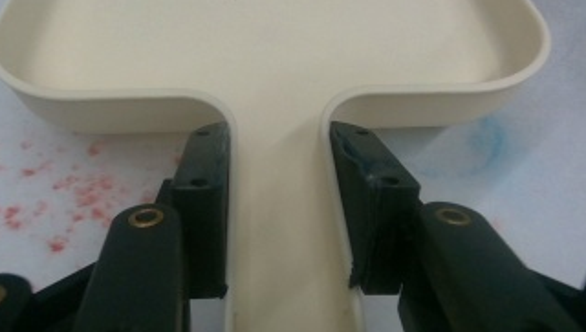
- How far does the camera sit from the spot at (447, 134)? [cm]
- 15.4 cm.
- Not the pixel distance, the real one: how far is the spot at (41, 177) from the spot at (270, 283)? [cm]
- 9.7 cm.
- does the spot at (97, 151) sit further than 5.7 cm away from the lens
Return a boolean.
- True
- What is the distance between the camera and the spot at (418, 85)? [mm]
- 106 mm.
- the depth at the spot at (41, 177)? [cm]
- 13.6 cm.
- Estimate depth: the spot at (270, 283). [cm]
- 9.7 cm.
